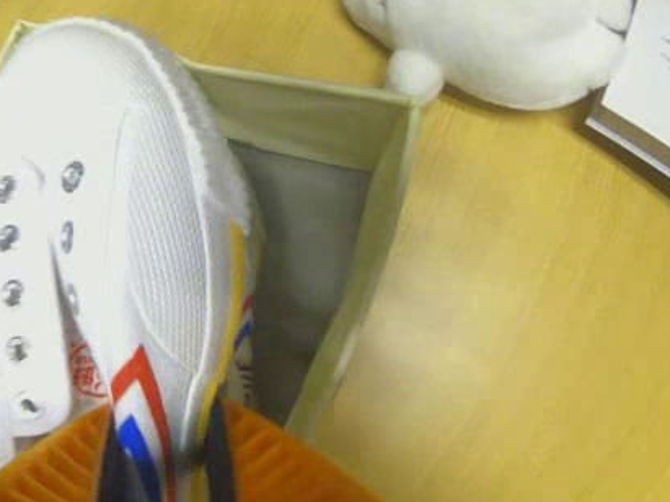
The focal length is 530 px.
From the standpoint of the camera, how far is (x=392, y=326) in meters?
0.368

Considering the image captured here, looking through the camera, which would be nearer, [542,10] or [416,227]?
[542,10]

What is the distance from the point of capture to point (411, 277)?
1.210ft

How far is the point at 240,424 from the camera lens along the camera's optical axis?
128mm

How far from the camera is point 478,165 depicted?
14.57 inches

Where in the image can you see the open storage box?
(364, 147)

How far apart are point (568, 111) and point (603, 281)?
0.465 feet

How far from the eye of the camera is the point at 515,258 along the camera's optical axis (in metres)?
0.366

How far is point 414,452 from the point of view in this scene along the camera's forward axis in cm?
36.4

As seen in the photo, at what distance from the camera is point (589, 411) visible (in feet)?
1.187

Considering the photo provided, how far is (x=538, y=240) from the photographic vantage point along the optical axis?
1.201ft

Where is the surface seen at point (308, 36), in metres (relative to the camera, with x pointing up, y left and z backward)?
(0.187, 0.012, -0.382)

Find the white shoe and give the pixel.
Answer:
(95, 243)

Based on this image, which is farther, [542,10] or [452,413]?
[452,413]

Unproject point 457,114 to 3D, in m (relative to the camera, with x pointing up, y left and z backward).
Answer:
(0.108, -0.093, -0.372)

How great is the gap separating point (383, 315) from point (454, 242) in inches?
2.93

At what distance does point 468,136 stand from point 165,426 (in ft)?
1.040

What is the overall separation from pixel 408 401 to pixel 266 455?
0.877ft

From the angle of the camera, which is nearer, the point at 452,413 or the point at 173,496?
the point at 173,496
